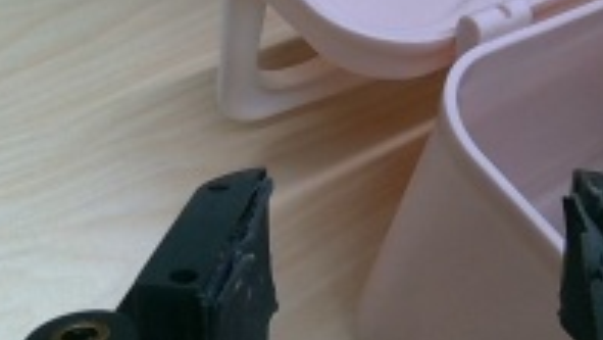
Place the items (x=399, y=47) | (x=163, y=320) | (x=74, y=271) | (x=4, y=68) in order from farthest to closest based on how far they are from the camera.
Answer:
(x=4, y=68) → (x=74, y=271) → (x=399, y=47) → (x=163, y=320)

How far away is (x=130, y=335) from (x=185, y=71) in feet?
0.84

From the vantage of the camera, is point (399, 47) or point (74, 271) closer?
point (399, 47)

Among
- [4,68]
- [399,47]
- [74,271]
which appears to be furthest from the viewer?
[4,68]

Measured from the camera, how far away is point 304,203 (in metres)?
0.28

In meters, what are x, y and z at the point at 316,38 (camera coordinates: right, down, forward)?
(0.005, -0.036, 0.186)

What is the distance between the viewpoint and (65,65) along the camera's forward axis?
0.31 meters

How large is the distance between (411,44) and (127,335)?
12.5 cm

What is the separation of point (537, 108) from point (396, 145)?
0.10m

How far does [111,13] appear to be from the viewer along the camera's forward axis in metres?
0.33

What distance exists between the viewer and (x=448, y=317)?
0.18 metres

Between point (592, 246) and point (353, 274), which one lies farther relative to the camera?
point (353, 274)

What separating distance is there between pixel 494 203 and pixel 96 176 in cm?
18.1

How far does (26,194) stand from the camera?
26.6 centimetres

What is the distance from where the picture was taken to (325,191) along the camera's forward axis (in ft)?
0.94

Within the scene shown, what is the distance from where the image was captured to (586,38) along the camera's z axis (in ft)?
0.64

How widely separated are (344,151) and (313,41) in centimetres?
11.8

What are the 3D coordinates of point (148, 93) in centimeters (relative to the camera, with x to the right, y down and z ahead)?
(-6.7, -3.4, 30.5)

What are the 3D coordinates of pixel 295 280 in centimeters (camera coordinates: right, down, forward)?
(-0.2, 4.3, 26.0)

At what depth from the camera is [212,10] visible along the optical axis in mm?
343

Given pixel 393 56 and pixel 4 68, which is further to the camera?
pixel 4 68

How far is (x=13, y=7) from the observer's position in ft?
1.06
